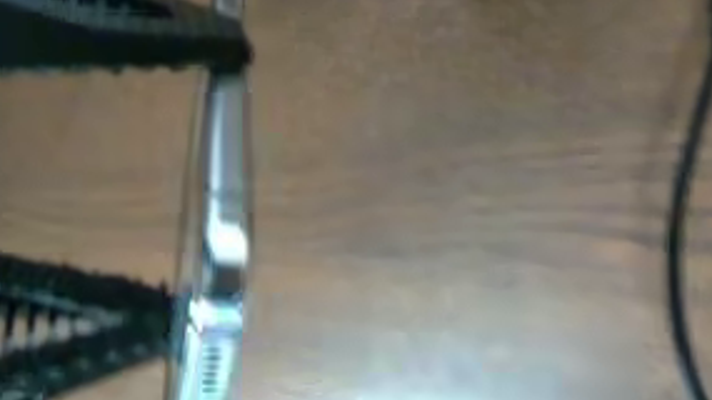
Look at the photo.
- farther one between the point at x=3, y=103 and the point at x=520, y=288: the point at x=3, y=103
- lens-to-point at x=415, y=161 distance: 30.2 cm
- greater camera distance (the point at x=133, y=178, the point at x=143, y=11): the point at x=133, y=178
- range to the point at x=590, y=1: 24.5 cm
